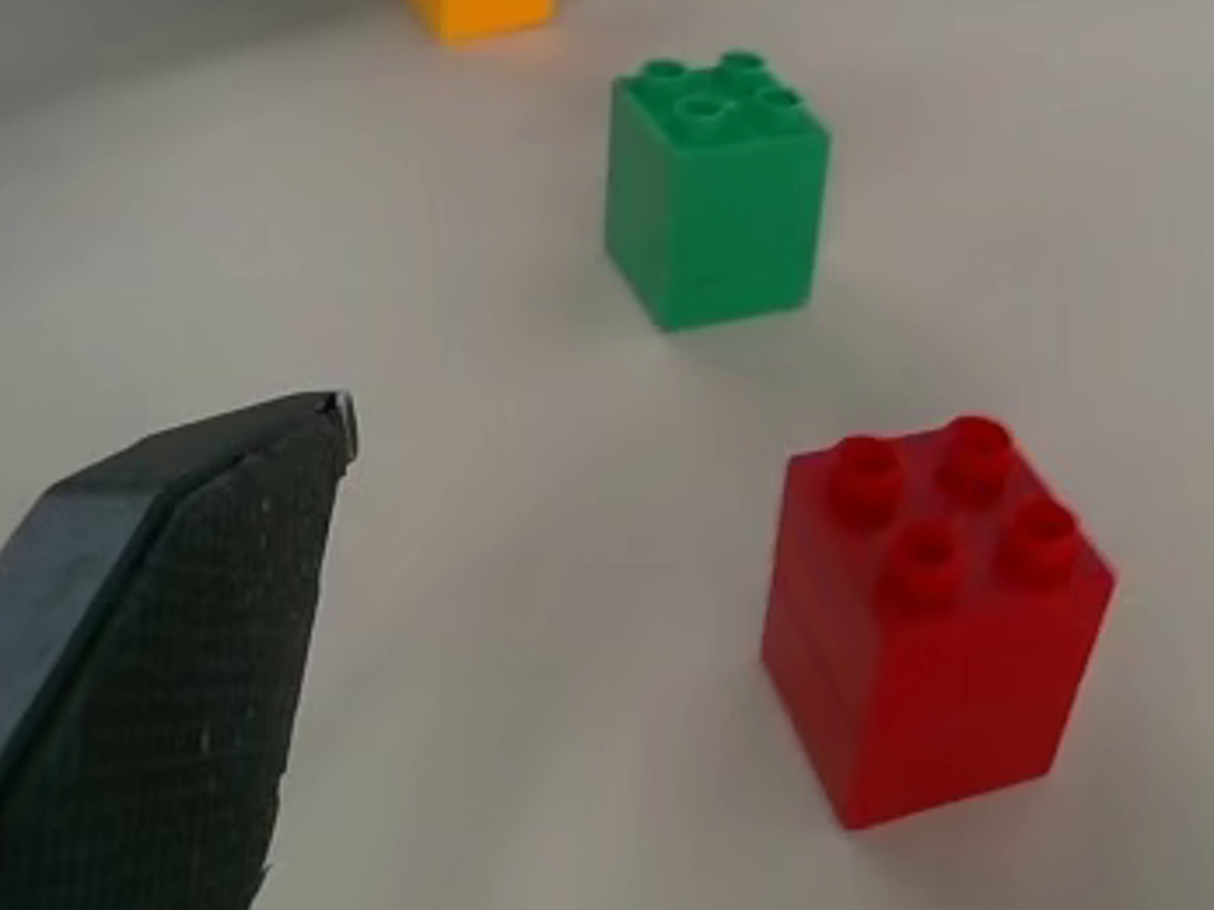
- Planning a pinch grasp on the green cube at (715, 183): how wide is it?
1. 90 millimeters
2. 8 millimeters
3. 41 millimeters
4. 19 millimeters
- 3
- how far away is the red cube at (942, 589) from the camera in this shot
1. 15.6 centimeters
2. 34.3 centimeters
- 1
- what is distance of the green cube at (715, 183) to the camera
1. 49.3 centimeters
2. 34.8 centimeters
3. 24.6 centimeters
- 3
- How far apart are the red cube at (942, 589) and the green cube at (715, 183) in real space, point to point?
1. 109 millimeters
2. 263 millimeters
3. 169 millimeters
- 1
